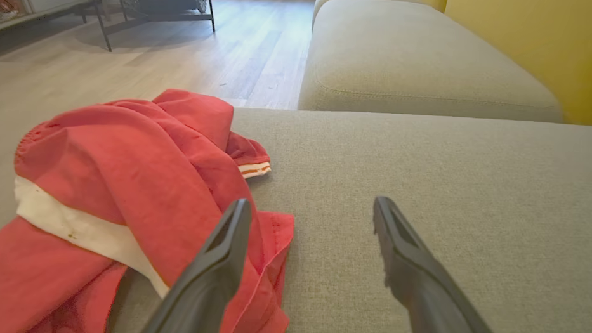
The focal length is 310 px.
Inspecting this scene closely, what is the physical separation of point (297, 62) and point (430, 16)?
0.810 metres

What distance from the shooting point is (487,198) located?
293mm

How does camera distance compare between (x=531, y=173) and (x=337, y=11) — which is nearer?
(x=531, y=173)

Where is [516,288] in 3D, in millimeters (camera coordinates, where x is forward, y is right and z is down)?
(218, 166, 92)

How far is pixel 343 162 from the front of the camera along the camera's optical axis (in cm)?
34.6

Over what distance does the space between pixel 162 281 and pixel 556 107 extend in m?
0.819

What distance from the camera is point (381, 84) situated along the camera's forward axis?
0.645 meters

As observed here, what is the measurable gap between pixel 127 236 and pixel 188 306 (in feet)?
0.604

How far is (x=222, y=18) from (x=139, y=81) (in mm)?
1411

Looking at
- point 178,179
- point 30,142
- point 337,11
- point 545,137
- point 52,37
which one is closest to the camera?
point 178,179

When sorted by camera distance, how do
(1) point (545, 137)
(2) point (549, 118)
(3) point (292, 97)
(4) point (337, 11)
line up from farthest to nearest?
(3) point (292, 97), (4) point (337, 11), (2) point (549, 118), (1) point (545, 137)

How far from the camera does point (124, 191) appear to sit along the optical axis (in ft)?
0.697

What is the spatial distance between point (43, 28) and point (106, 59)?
1009 mm

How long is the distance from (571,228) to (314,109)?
1.628ft

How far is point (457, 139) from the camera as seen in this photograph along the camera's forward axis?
15.55 inches

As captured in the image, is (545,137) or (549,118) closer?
(545,137)

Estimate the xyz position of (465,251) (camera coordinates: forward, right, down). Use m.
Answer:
(0.245, 0.140, 0.070)

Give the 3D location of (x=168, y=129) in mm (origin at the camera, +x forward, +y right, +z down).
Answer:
(255, -102, -30)

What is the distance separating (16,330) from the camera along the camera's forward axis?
0.169 metres

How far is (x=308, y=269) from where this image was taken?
0.774ft

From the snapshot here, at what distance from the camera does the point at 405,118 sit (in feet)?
1.484

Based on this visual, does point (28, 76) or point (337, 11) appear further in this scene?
point (28, 76)

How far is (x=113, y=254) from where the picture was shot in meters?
0.215
